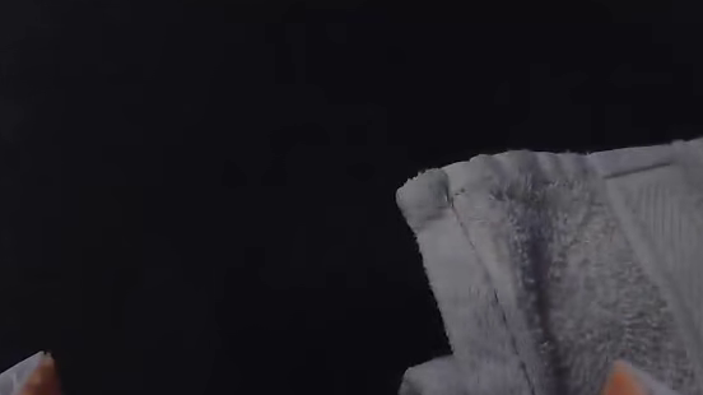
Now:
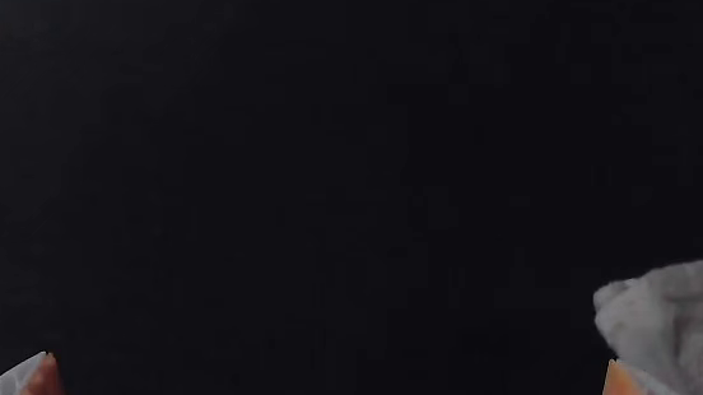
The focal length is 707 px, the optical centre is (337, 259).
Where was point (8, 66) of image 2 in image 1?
out of view
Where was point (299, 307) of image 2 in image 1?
[289, 142]
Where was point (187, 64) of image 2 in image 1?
out of view
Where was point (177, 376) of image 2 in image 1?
[127, 229]
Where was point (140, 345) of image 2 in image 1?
[82, 190]
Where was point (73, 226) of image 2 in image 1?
[11, 51]
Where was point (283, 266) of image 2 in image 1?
[269, 92]
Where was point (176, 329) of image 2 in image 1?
[128, 168]
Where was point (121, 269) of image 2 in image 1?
[65, 97]
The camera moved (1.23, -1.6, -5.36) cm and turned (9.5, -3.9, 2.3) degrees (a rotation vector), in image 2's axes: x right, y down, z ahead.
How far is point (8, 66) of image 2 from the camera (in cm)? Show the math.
In image 1: out of view, so can't triangulate
Depth ≈ 31.4 cm
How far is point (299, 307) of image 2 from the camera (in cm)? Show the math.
In image 1: (289, 142)
Lens distortion: small
With the camera's turn undone = (289, 142) rotated by (-9.5, 3.9, -2.3) degrees = (335, 261)
Parallax in y = 261 − 307 = -46 px
Pixels from centre = 261 − 259 = 2 px
Depth = (focal length × move down − pixels from centre × move ahead) ÷ parallax = (707 × (-1.6) − 2 × (-5.36)) ÷ (-46) = (-1131.2 − (-10.72)) ÷ (-46) = -1120.48 ÷ (-46) = 24.4 cm
